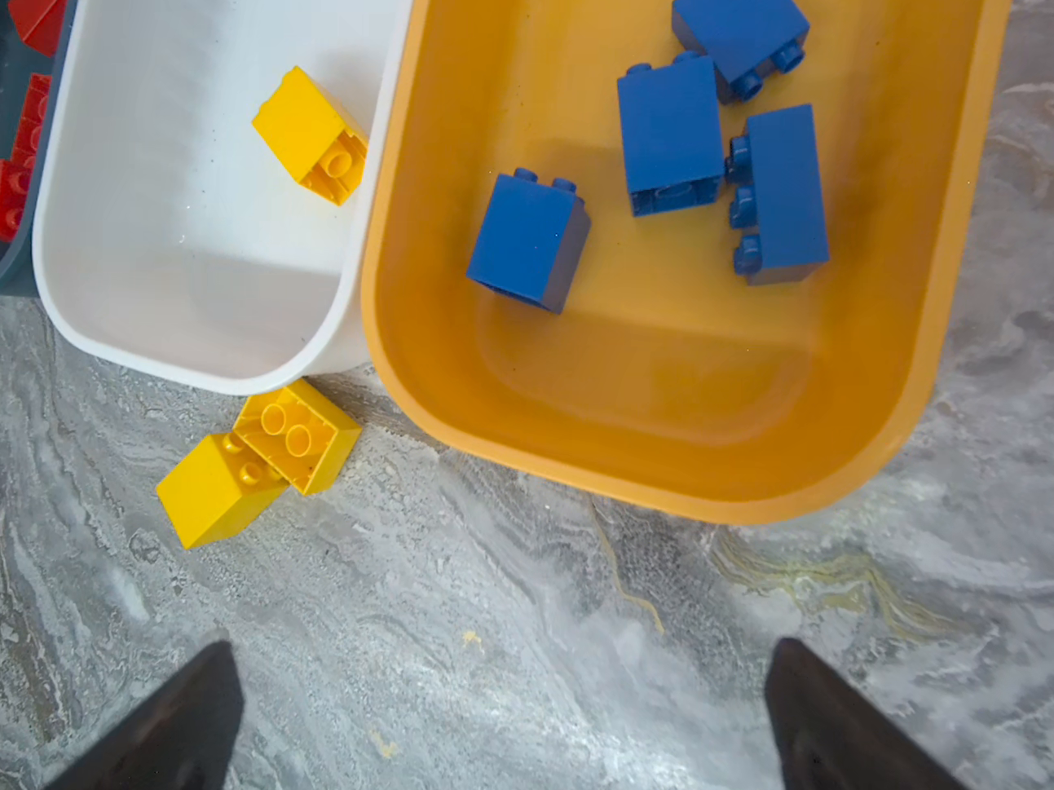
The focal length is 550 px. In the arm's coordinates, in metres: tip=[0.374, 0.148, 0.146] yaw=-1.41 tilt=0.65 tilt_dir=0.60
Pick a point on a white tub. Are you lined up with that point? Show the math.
White tub: at (185, 263)
Going straight down, the gripper lands at: (595, 530)
Error right in the picture ≈ -0.208 m
Error up in the picture ≈ 0.120 m
Picture right, in the arm's axes = (cos(yaw), sin(yaw)) = (cos(-1.41), sin(-1.41)) = (0.160, -0.987)
Picture up, in the arm's axes = (-sin(yaw), cos(yaw)) = (0.987, 0.160)
Move = error right · picture right + error up · picture up = -0.208 · (0.160, -0.987) + 0.120 · (0.987, 0.160) = (0.085, 0.224) m
Target = tip + move = (0.374, 0.148) + (0.085, 0.224) = (0.459, 0.372) m
Distance to move = √(0.085² + 0.224²) = 0.240 m
Lined up (within 0.02 m)? 0.240 ≥ 0.02, so no
